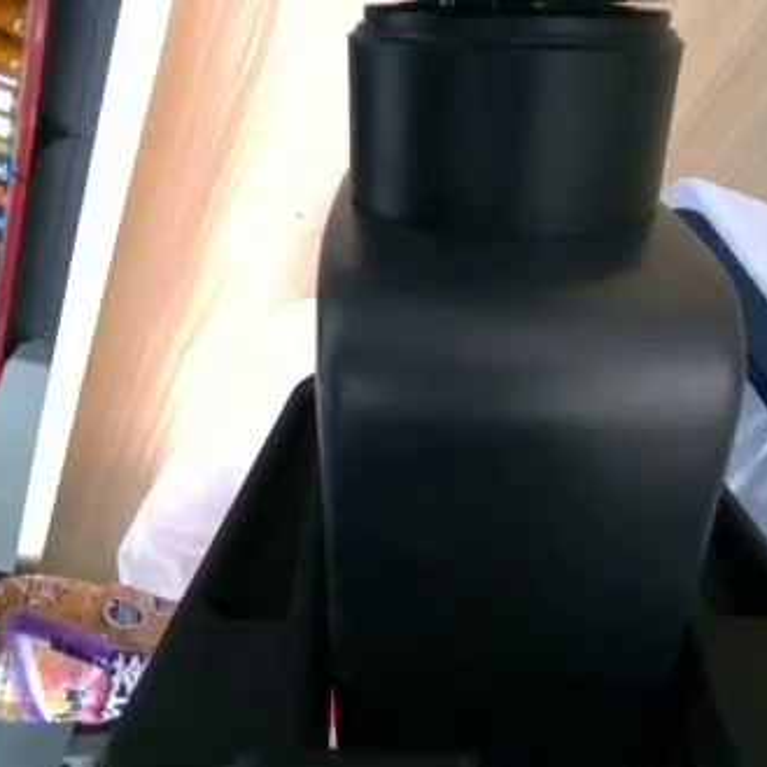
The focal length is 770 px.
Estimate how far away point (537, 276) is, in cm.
6.2
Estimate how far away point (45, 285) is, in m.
2.074
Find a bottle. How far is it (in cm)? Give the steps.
Pixel: (40, 651)
Opposite edges: (16, 721), (35, 576)
Span in pixels = sqrt((35 - 16)**2 + (721 - 576)**2) = 146 px
Physical span ~ 6.3 cm
Depth = focal length * physical span / span in pixels = 770 * 6.3 / 146 = 33.2 cm
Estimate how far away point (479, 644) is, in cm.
7.5
